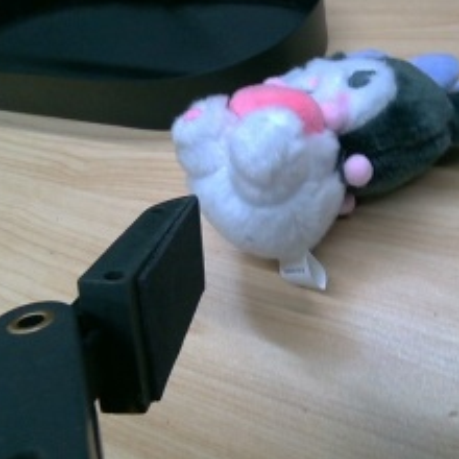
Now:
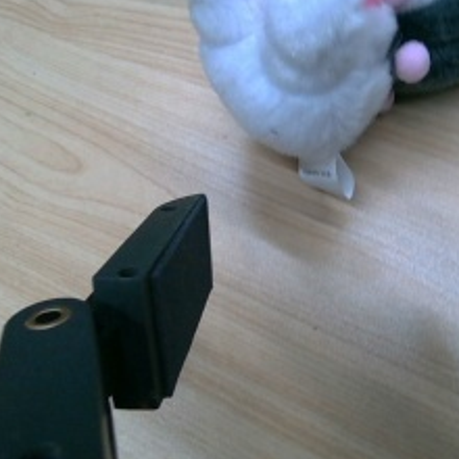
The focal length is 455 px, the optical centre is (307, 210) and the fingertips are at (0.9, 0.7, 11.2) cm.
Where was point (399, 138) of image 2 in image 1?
[366, 233]
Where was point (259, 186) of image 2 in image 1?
[248, 290]
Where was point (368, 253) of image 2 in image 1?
[347, 336]
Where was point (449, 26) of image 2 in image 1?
[381, 139]
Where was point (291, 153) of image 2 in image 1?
[269, 256]
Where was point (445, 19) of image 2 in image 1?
[377, 135]
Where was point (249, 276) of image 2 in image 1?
[243, 369]
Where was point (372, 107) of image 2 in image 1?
[330, 209]
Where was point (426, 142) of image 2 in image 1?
[389, 234]
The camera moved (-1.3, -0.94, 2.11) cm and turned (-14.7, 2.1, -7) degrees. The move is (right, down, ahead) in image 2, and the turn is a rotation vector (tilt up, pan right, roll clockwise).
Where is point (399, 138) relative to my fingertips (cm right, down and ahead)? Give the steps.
Same point in image 1: (366, 233)
Lens distortion: small
Without the rotation = (366, 233) rotated by (14.7, -2.1, 7) degrees = (354, 122)
Disparity in x = 354 − 399 = -45 px
Pixels from centre = 354 − 307 = 47 px
Depth = (focal length × move right − pixels from centre × move ahead) / disparity = (455 × (-1.3) − 47 × 2.11) / (-45) = (-591.5 − 99.17) / (-45) = -690.67 / (-45) = 15.3 cm
Right of the camera = (x − centre x) × depth / focal length = (399 − 307) × 15.3 / 455 = 3.1 cm
Down from the camera = (y − centre y) × depth / focal length = (138 − 210) × 15.3 / 455 = -2.4 cm
Offset = (right, down, depth) − fingertips = (3.1, -2.4, 15.3) − (0.9, 0.7, 11.2) = (2.2, -3.1, 4.1) cm
Between the fingers? no
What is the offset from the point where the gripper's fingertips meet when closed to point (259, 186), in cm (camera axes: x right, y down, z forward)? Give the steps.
Same point in image 1: (248, 290)
Lens distortion: small
Without the rotation = (248, 290) rotated by (14.7, -2.1, 7) degrees = (229, 164)
Disparity in x = 229 − 259 = -30 px
Pixels from centre = 229 − 307 = -78 px
Depth = (focal length × move right − pixels from centre × move ahead) / disparity = (455 × (-1.3) − (-78) × 2.11) / (-30) = (-591.5 − (-164.58)) / (-30) = -426.92 / (-30) = 14.2 cm
Right of the camera = (x − centre x) × depth / focal length = (259 − 307) × 14.2 / 455 = -1.5 cm
Down from the camera = (y − centre y) × depth / focal length = (186 − 210) × 14.2 / 455 = -0.7 cm
Offset = (right, down, depth) − fingertips = (-1.5, -0.7, 14.2) − (0.9, 0.7, 11.2) = (-2.4, -1.4, 3.0) cm
Between the fingers? no
